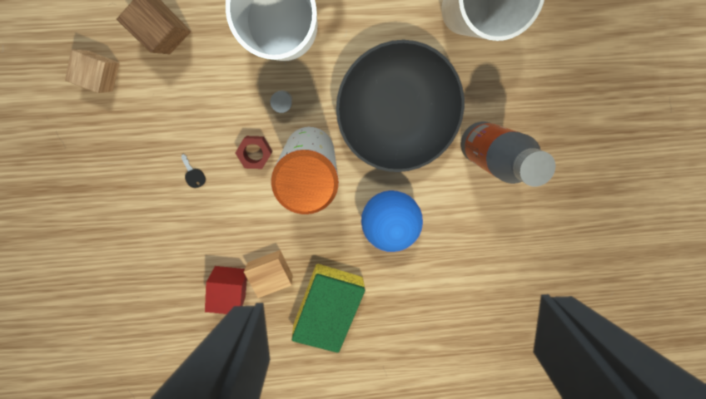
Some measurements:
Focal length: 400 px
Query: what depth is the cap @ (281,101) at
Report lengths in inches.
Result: 15.8 inches
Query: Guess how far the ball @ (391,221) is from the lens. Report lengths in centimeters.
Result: 40.3 centimeters
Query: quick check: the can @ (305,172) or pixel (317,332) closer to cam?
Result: the can @ (305,172)
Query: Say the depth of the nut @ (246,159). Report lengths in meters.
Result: 0.425 meters
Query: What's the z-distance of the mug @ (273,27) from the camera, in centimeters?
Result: 39.5 centimeters
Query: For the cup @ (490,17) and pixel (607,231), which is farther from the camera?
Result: pixel (607,231)
